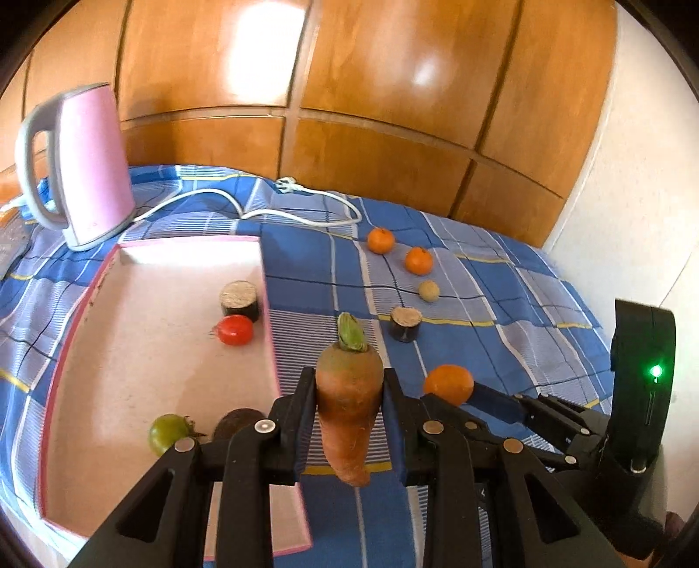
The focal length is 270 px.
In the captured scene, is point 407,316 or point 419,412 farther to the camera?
point 407,316

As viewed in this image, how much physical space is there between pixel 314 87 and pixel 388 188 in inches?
10.04

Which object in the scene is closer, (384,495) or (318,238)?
(384,495)

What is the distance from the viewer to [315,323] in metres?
0.258

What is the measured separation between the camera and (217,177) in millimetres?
421

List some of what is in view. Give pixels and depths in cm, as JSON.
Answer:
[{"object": "green stub", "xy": [352, 334], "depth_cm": 11.3}]

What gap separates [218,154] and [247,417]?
47.4 centimetres

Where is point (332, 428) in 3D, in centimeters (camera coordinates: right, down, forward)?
(-0.7, 5.4, 10.9)

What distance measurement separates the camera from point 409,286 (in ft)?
1.102

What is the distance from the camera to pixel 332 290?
0.297 meters

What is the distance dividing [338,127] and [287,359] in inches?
16.50

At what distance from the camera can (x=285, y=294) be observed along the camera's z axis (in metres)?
0.278

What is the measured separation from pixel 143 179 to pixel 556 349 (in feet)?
2.578

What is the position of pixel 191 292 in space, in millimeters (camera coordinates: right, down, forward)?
(-158, -13, 241)

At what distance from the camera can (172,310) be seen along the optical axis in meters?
0.218

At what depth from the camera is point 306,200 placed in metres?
0.419

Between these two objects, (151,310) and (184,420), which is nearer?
(184,420)

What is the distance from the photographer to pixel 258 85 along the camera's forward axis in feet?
1.090
